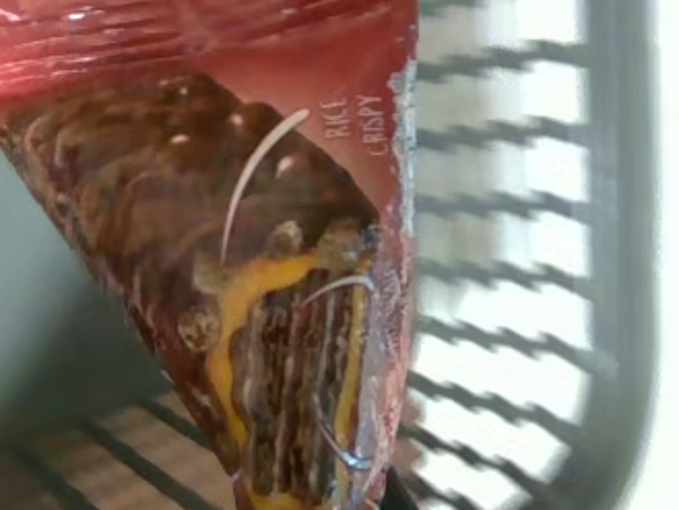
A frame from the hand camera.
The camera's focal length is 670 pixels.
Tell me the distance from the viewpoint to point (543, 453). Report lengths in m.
I'd say 0.314 meters.
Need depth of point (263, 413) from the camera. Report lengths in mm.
Looks like 68 millimeters.
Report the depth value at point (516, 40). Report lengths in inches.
Its depth is about 13.0 inches.
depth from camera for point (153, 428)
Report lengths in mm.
Roughly 352 millimeters from the viewpoint.
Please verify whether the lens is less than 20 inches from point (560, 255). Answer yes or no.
yes
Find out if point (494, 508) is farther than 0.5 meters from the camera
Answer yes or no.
no
